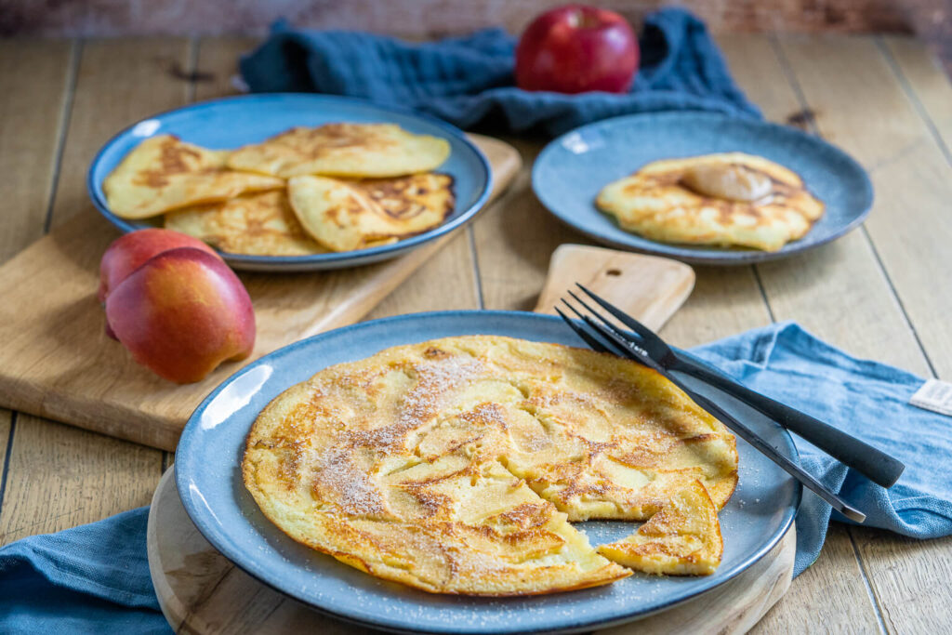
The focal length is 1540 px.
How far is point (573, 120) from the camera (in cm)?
102.3
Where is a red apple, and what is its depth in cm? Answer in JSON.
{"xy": [182, 313], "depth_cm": 71.6}
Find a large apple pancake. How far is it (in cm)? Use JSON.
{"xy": [478, 461], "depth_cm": 62.9}
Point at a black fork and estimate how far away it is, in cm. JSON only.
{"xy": [763, 404], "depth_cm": 64.8}
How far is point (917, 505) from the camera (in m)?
0.66
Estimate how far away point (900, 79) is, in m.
1.17
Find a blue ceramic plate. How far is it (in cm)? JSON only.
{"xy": [278, 119], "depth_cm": 98.8}
